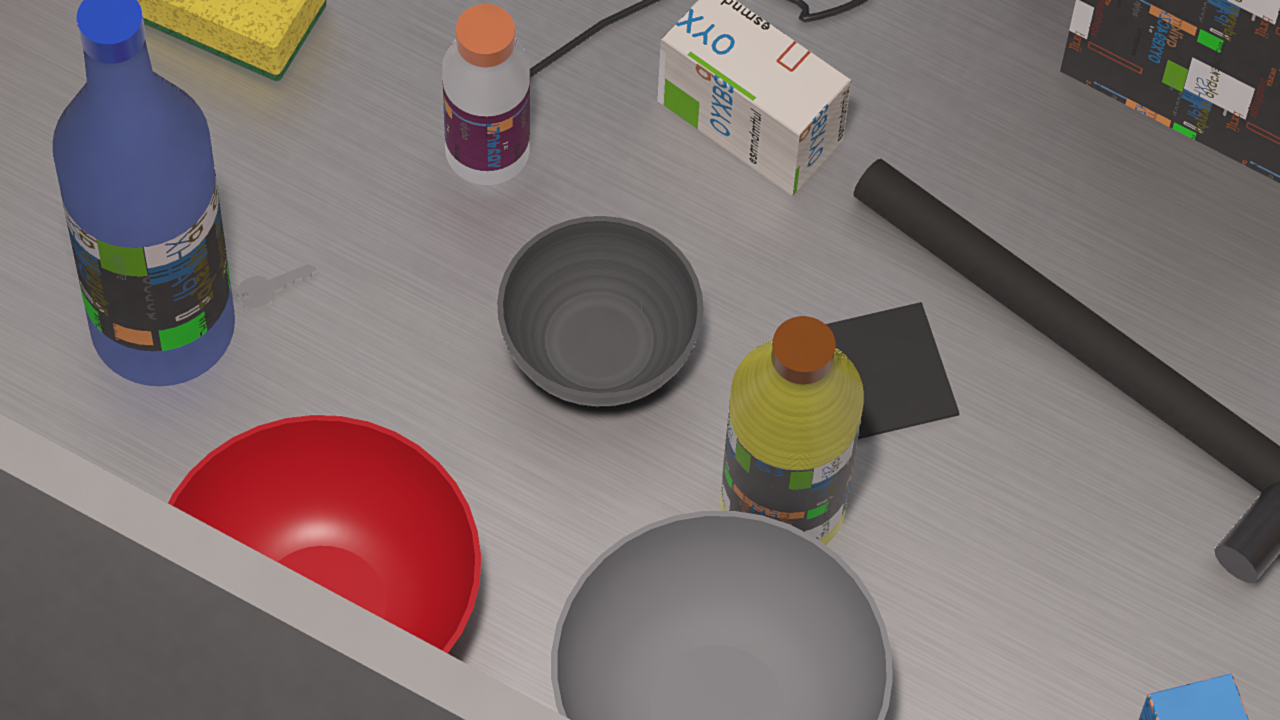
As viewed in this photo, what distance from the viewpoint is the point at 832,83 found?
2.12 m

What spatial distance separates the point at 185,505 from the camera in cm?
201.8

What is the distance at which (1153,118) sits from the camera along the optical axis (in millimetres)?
2185

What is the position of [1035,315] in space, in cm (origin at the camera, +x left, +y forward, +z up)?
(-20.6, 210.8, 2.3)

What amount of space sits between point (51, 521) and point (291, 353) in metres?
0.51

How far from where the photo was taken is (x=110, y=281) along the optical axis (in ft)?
6.57

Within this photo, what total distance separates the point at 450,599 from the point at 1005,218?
1.233 feet

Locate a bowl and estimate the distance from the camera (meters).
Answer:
[600, 310], 2.121 meters

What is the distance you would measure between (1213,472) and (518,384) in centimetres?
36.3

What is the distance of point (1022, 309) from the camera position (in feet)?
6.93

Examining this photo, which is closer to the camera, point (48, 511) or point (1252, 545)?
point (48, 511)

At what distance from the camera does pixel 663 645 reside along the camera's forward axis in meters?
2.03

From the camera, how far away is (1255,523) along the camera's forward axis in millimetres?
2049

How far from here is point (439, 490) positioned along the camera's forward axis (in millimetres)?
2027

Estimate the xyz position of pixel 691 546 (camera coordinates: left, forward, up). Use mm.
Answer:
(-26, 2024, -93)

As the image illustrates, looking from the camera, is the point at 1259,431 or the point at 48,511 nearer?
the point at 48,511

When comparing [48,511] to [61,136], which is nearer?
[48,511]

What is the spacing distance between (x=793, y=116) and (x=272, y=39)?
0.28 metres
